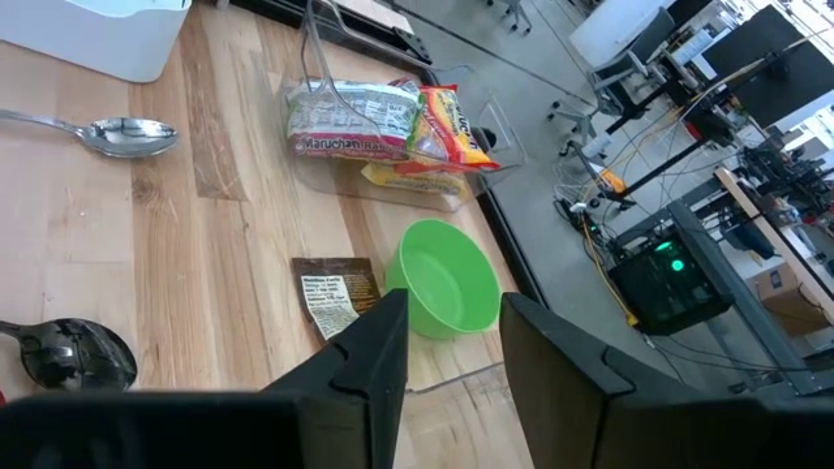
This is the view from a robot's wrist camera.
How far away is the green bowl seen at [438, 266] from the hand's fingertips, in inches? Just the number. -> 13.6
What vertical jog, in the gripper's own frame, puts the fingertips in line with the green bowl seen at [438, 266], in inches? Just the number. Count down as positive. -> 5.3
